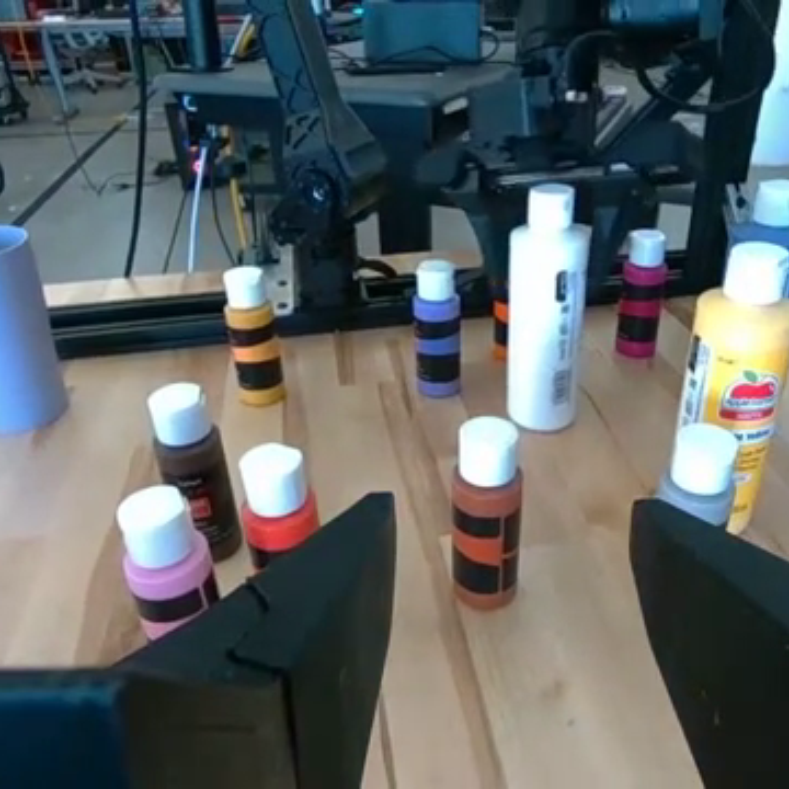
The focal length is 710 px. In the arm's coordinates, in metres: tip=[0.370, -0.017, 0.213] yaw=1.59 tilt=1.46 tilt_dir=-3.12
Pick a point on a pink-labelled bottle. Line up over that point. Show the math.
Pink-labelled bottle: at (169, 573)
Spot straight below the gripper: below the image
Gap right in the image: about -0.126 m
Gap up in the image: about 0.131 m
Image right, in the arm's axes = (cos(yaw), sin(yaw)) = (cos(1.59), sin(1.59)) = (-0.019, 1.000)
Image up, in the arm's axes = (-sin(yaw), cos(yaw)) = (-1.000, -0.019)
Move = gap right * image right + gap up * image up = -0.126 * (-0.019, 1.000) + 0.131 * (-1.000, -0.019) = (-0.129, -0.128) m
New position = tip + move = (0.370, -0.017) + (-0.129, -0.128) = (0.241, -0.145) m
Distance to move = sqrt((-0.129)^2 + (-0.128)^2) = 0.182 m
Lined up before moving (within 0.02 m)? 0.182 >= 0.02, so no
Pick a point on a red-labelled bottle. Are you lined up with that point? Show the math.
Red-labelled bottle: at (277, 511)
Spot straight below the gripper: below the image
Gap right in the image: about -0.089 m
Gap up in the image: about 0.161 m
Image right, in the arm's axes = (cos(yaw), sin(yaw)) = (cos(1.59), sin(1.59)) = (-0.019, 1.000)
Image up, in the arm's axes = (-sin(yaw), cos(yaw)) = (-1.000, -0.019)
Move = gap right * image right + gap up * image up = -0.089 * (-0.019, 1.000) + 0.161 * (-1.000, -0.019) = (-0.159, -0.092) m
New position = tip + move = (0.370, -0.017) + (-0.159, -0.092) = (0.211, -0.109) m
Distance to move = sqrt((-0.159)^2 + (-0.092)^2) = 0.184 m
Lined up (within 0.02 m)? 0.184 >= 0.02, so no
